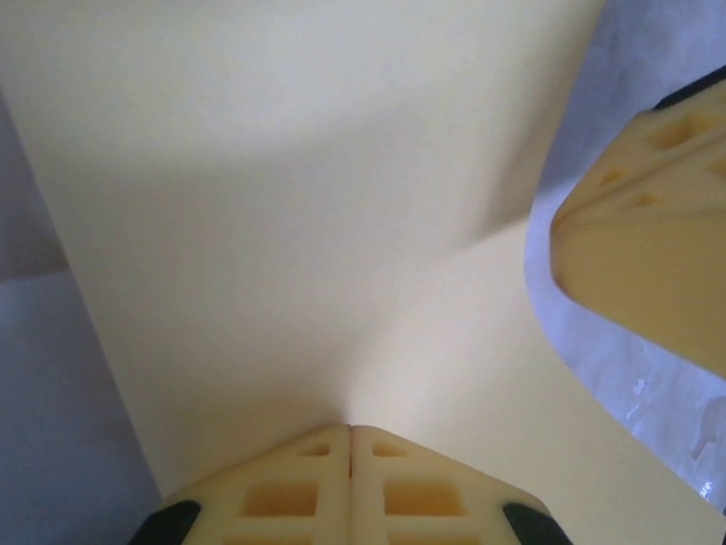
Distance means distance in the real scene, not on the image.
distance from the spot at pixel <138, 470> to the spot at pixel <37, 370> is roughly 2.1 cm
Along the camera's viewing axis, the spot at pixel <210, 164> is 7.0 cm out.
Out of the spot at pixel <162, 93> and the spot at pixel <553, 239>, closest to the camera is the spot at pixel <162, 93>.
